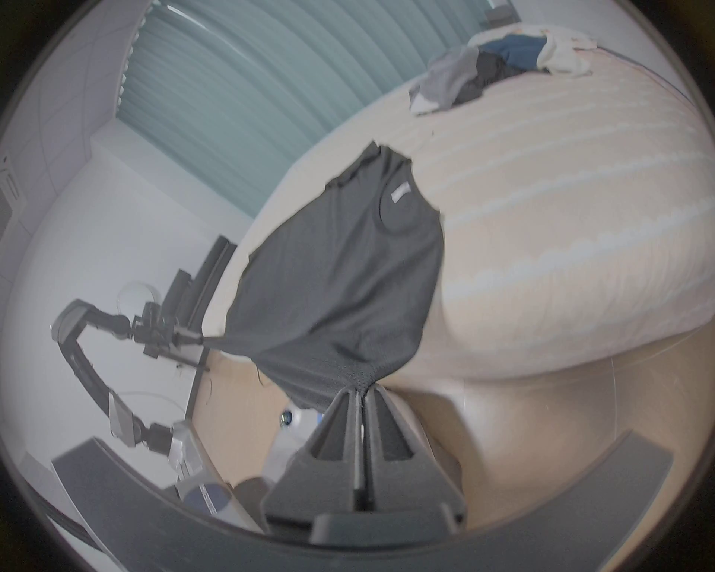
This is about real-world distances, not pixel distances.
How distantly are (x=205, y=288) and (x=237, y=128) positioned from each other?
1.75m

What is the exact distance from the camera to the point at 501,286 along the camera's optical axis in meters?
0.14

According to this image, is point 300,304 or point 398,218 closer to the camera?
point 398,218

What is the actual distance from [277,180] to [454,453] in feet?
8.39

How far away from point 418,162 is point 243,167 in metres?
2.34

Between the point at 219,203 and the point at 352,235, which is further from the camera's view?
the point at 219,203

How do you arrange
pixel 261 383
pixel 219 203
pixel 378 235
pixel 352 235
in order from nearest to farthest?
1. pixel 378 235
2. pixel 352 235
3. pixel 261 383
4. pixel 219 203

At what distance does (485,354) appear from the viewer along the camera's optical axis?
16.7cm

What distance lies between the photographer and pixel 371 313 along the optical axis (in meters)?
0.20

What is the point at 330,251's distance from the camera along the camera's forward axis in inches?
11.68

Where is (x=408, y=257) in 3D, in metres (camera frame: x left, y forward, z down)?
(-0.051, 0.187, -0.028)

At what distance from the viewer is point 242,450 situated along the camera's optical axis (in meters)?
0.85

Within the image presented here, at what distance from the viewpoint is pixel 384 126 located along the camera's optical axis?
50.4 cm

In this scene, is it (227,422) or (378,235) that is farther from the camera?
(227,422)

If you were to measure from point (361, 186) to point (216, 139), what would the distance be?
227.7 cm

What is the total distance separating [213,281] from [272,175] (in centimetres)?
139.9

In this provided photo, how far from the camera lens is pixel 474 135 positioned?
0.23 metres

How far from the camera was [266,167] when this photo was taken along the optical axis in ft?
5.91

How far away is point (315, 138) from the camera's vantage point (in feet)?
4.91

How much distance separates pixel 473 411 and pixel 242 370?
4.830ft

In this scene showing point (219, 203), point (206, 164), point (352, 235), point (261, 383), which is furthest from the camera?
point (219, 203)

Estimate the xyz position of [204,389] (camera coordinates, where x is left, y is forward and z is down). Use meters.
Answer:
(1.665, 1.607, 1.126)

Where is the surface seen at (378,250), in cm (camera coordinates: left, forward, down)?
(-2.4, 21.8, -4.0)
